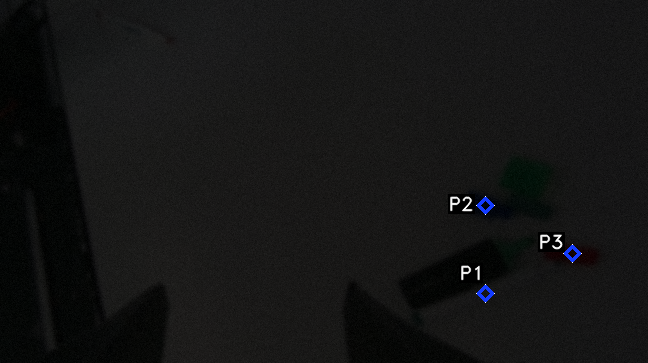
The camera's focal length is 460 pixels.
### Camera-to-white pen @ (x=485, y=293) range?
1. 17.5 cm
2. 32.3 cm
2

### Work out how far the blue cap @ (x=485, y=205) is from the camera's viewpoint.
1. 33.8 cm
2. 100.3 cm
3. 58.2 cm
1

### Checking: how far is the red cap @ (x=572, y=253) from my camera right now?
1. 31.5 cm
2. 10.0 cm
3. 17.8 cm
1

